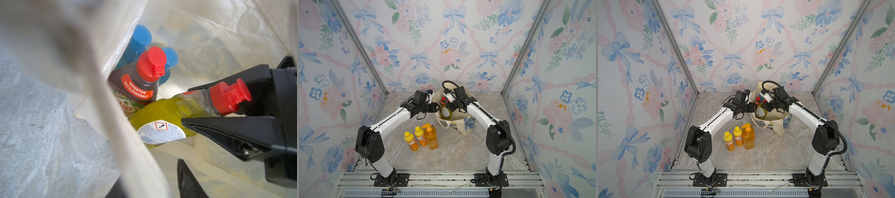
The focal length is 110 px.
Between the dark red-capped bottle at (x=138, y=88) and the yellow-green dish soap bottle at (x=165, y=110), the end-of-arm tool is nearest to the yellow-green dish soap bottle.
